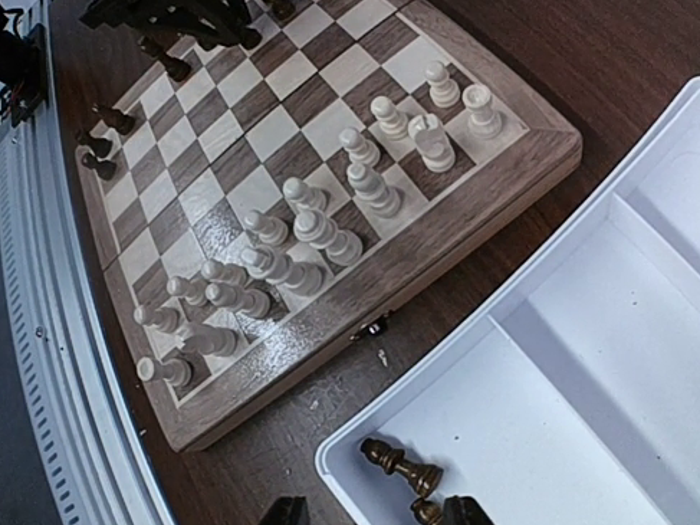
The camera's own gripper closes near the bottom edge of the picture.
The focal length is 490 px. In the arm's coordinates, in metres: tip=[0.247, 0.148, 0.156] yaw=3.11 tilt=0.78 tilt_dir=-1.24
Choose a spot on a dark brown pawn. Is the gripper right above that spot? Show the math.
Dark brown pawn: at (424, 476)
Where the gripper would land: (474, 455)
Offset right in the image ~ -0.023 m
Offset up in the image ~ -0.009 m
Image right, in the arm's axes = (cos(yaw), sin(yaw)) = (cos(3.11), sin(3.11)) = (-1.000, 0.032)
Image up, in the arm's axes = (-sin(yaw), cos(yaw)) = (-0.032, -1.000)
Move = offset right * image right + offset up * image up = -0.023 * (-1.000, 0.032) + (-0.009) * (-0.032, -1.000) = (0.023, 0.008) m
New position = tip + move = (0.247, 0.148) + (0.023, 0.008) = (0.270, 0.156) m
Length of the move = sqrt(0.023**2 + 0.008**2) = 0.024 m
Lined up (within 0.02 m)? 0.024 >= 0.02, so no
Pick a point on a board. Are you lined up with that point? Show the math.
Board: at (259, 117)
Where the gripper would land: (474, 455)
Offset right in the image ~ -0.116 m
Offset up in the image ~ 0.201 m
Image right, in the arm's axes = (cos(yaw), sin(yaw)) = (cos(3.11), sin(3.11)) = (-1.000, 0.032)
Image up, in the arm's axes = (-sin(yaw), cos(yaw)) = (-0.032, -1.000)
Move = offset right * image right + offset up * image up = -0.116 * (-1.000, 0.032) + 0.201 * (-0.032, -1.000) = (0.110, -0.205) m
New position = tip + move = (0.247, 0.148) + (0.110, -0.205) = (0.357, -0.057) m
Length of the move = sqrt(0.110**2 + (-0.205)**2) = 0.233 m
Lined up (within 0.02 m)? 0.233 >= 0.02, so no
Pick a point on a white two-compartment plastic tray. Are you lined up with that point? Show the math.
White two-compartment plastic tray: at (623, 404)
Where the gripper would land: (474, 455)
Offset right in the image ~ 0.073 m
Offset up in the image ~ 0.018 m
Image right, in the arm's axes = (cos(yaw), sin(yaw)) = (cos(3.11), sin(3.11)) = (-1.000, 0.032)
Image up, in the arm's axes = (-sin(yaw), cos(yaw)) = (-0.032, -1.000)
Move = offset right * image right + offset up * image up = 0.073 * (-1.000, 0.032) + 0.018 * (-0.032, -1.000) = (-0.074, -0.016) m
New position = tip + move = (0.247, 0.148) + (-0.074, -0.016) = (0.173, 0.132) m
Length of the move = sqrt((-0.074)**2 + (-0.016)**2) = 0.076 m
Lined up (within 0.02 m)? 0.076 >= 0.02, so no
